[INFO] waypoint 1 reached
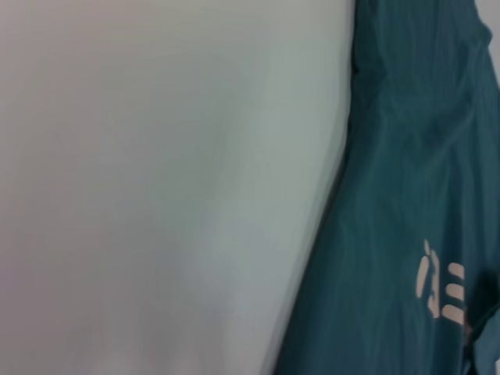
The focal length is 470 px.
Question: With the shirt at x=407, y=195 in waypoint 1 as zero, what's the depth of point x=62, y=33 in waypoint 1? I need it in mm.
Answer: -214

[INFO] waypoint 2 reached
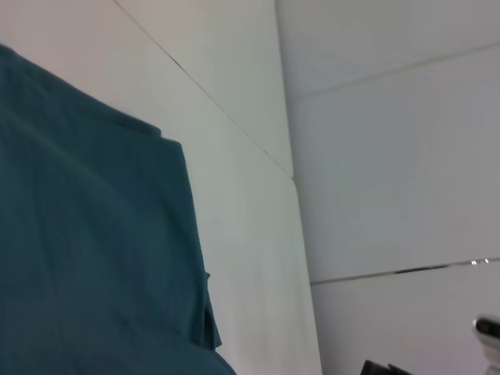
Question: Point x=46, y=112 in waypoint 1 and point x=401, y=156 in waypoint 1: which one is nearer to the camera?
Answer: point x=46, y=112 in waypoint 1

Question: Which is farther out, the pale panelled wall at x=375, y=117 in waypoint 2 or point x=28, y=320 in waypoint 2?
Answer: pale panelled wall at x=375, y=117 in waypoint 2

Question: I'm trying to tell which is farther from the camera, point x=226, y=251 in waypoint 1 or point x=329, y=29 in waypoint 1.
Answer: point x=329, y=29 in waypoint 1

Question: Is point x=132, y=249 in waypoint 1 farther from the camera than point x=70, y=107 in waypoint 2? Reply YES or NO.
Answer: NO

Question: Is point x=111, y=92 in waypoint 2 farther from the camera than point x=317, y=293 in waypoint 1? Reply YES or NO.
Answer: YES

